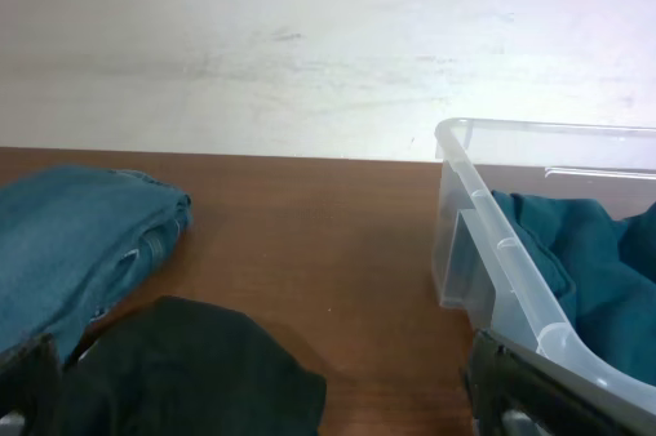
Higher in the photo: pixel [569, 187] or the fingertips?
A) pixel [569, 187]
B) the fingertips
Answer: A
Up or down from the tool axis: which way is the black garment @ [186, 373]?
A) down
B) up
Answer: A
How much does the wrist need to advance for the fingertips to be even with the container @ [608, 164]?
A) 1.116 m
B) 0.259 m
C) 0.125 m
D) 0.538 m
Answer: B
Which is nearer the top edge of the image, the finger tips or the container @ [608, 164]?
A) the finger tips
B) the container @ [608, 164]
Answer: B
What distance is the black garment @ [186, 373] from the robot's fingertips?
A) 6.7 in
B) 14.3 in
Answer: A
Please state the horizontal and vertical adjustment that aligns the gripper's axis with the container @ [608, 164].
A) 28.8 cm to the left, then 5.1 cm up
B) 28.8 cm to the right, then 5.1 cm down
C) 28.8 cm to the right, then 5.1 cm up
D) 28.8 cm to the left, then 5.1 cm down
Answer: B
